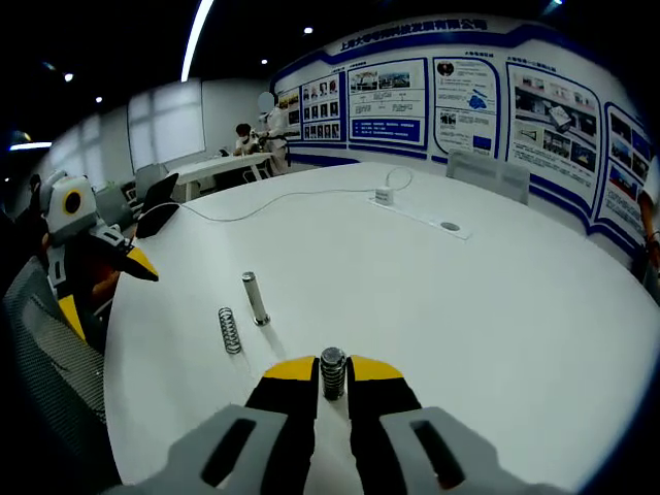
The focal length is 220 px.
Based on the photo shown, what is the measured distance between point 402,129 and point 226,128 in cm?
356.1

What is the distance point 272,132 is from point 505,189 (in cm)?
239.2

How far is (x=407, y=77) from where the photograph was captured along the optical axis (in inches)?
64.63

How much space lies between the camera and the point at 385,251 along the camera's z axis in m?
0.32

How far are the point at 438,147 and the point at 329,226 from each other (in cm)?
206.9

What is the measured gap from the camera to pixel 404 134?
205.1 cm

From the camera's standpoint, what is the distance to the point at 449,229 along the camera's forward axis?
0.38 metres

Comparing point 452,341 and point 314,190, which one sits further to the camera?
point 314,190

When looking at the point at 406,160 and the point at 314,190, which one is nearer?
the point at 314,190

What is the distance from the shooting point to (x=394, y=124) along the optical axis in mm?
2079

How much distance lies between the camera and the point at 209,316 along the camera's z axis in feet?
0.67

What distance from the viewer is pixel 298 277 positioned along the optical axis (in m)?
0.27

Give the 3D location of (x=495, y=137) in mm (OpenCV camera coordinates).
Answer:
(1430, -1038, 1318)

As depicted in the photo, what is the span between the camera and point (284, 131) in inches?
90.03

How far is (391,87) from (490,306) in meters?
2.59

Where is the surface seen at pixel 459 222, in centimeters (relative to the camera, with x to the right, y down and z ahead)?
(27.4, -7.1, 41.6)

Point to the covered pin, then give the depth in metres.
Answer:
[331,362], 0.110 metres

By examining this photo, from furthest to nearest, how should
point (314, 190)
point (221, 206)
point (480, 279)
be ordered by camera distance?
point (314, 190), point (221, 206), point (480, 279)
